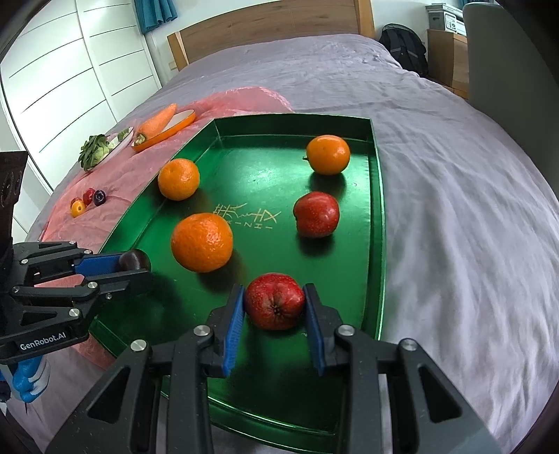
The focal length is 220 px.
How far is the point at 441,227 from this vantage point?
0.128m

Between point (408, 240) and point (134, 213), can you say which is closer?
point (408, 240)

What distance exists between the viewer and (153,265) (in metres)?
0.167

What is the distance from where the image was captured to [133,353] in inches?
2.29

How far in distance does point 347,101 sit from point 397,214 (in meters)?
0.290

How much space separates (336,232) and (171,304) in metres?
0.135

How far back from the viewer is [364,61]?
669 mm

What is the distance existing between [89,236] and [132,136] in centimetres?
42.3

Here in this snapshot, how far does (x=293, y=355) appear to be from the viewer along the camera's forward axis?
10.9cm

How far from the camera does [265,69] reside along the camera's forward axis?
0.668 metres

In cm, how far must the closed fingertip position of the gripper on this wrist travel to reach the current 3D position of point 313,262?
3.5

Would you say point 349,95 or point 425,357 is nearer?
point 425,357

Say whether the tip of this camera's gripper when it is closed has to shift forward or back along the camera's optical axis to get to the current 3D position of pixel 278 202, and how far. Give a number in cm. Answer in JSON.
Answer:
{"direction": "forward", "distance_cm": 5.8}

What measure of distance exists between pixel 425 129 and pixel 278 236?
27.2 cm

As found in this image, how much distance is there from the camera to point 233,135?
28.4 cm

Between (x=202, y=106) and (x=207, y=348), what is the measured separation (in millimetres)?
505

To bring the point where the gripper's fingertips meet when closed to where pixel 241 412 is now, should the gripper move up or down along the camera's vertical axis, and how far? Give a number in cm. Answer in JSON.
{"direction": "down", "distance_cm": 6.3}

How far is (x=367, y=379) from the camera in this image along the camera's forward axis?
1.99 inches

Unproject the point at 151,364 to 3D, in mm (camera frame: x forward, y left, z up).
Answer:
(61, 46, -49)

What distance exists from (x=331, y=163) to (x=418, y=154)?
0.388ft

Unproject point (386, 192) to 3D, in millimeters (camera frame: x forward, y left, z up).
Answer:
(170, -101, 37)

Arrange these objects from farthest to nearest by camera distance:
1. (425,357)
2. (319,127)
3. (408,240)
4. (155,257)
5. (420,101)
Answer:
(420,101) → (319,127) → (155,257) → (408,240) → (425,357)

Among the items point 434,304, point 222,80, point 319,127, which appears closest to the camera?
point 434,304

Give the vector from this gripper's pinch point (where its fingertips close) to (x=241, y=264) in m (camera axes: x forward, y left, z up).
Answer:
(0.024, 0.024, 0.015)

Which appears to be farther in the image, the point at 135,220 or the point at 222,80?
the point at 222,80

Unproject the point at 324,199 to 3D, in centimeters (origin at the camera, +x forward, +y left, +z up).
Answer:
(14.3, -3.5, 2.4)

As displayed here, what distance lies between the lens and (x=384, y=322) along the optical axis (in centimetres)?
10.7
